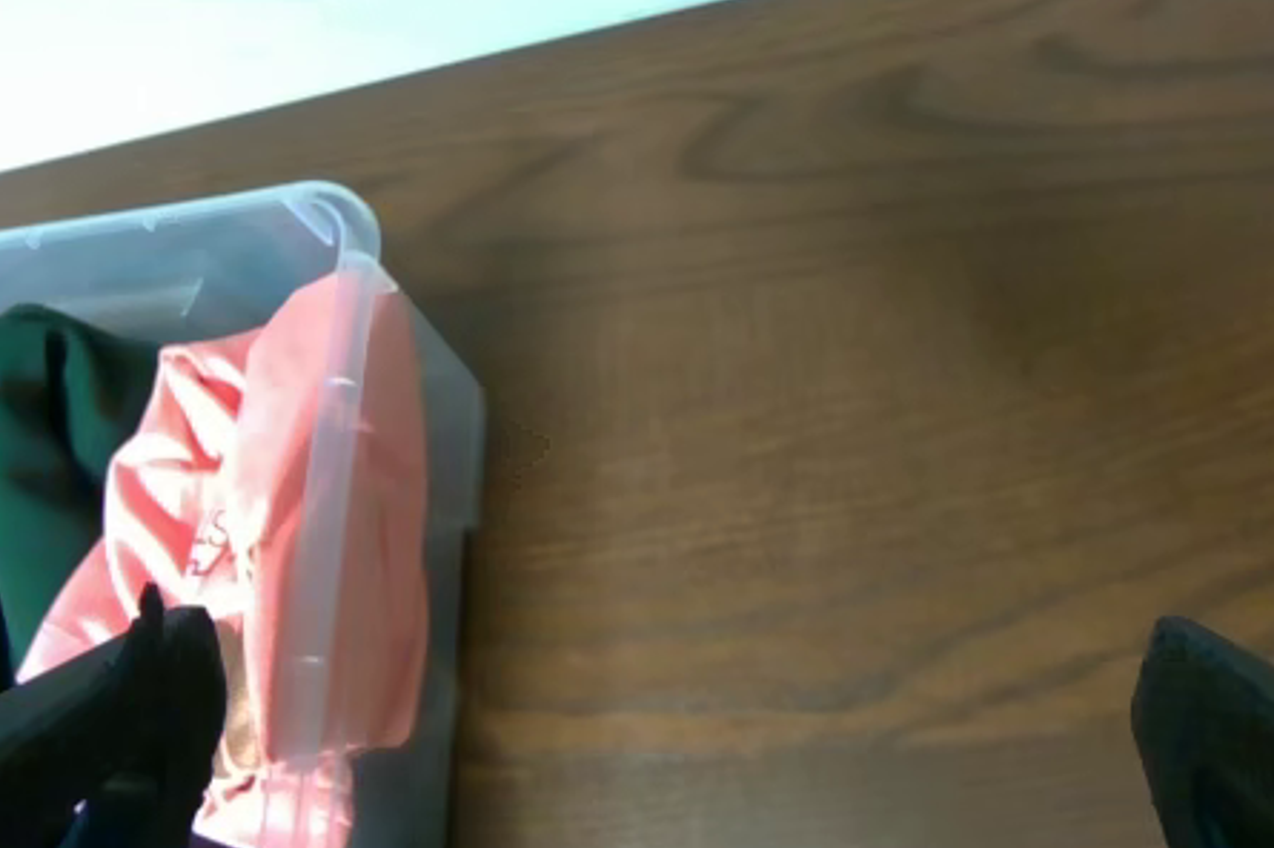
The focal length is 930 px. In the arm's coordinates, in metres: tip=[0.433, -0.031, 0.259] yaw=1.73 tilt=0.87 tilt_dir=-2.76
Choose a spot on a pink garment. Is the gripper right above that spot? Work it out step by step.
Pink garment: at (201, 497)
Where the gripper would land: (867, 736)
Offset right in the image ≈ -0.206 m
Offset up in the image ≈ 0.072 m
Image right, in the arm's axes = (cos(yaw), sin(yaw)) = (cos(1.73), sin(1.73)) = (-0.159, 0.987)
Image up, in the arm's axes = (-sin(yaw), cos(yaw)) = (-0.987, -0.159)
Move = offset right · image right + offset up · image up = -0.206 · (-0.159, 0.987) + 0.072 · (-0.987, -0.159) = (-0.038, -0.215) m
New position = tip + move = (0.433, -0.031) + (-0.038, -0.215) = (0.395, -0.246) m
Distance to move = √((-0.038)² + (-0.215)²) = 0.218 m
Lined up (within 0.02 m)? 0.218 ≥ 0.02, so no
